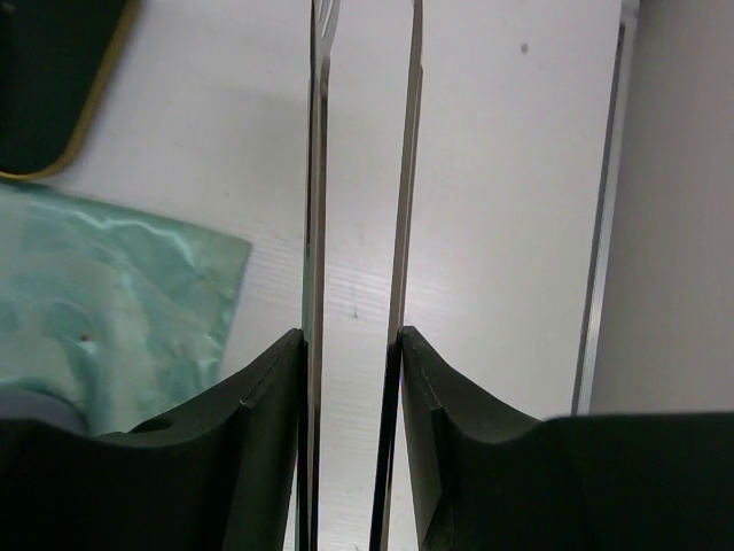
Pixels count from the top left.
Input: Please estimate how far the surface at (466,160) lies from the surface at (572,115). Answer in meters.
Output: It comes to 0.107 meters.
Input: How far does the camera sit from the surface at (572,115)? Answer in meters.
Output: Close to 0.374 meters.
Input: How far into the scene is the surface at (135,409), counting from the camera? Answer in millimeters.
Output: Somewhere near 282 millimeters.
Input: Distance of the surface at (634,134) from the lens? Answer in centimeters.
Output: Roughly 39.9 centimeters from the viewpoint.
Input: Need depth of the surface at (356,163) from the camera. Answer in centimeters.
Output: About 33.3 centimeters.
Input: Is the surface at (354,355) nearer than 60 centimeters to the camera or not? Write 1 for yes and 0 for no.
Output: 1
